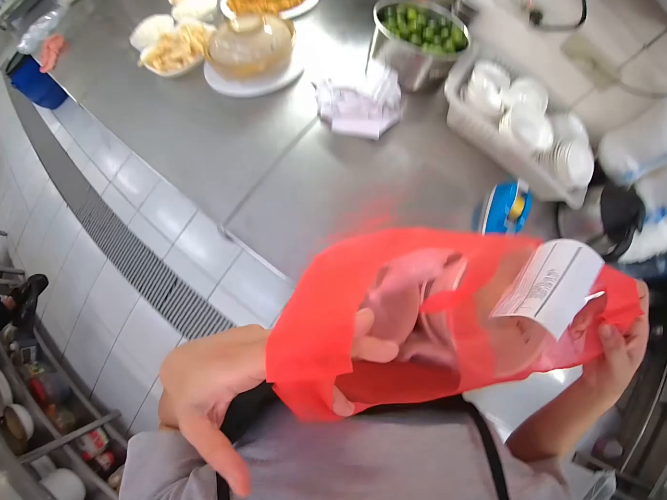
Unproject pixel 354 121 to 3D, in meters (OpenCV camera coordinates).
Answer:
(0.032, -0.200, 0.432)

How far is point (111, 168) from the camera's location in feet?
3.938

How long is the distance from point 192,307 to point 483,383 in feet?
3.994

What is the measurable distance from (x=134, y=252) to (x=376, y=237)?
1.321 meters

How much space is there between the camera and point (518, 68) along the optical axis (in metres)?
0.404

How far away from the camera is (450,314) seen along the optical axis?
243 millimetres

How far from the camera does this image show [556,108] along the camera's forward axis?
41.0cm

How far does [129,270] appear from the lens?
1164 millimetres

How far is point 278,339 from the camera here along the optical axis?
131 mm

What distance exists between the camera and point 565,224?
1.408 feet

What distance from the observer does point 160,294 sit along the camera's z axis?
117.4 centimetres

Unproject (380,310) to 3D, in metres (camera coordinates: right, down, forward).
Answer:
(0.050, 0.065, 0.311)

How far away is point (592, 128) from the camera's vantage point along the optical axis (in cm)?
37.8

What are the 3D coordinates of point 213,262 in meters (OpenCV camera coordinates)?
(-0.521, 0.053, 1.217)

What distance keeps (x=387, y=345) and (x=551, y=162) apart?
0.437 metres
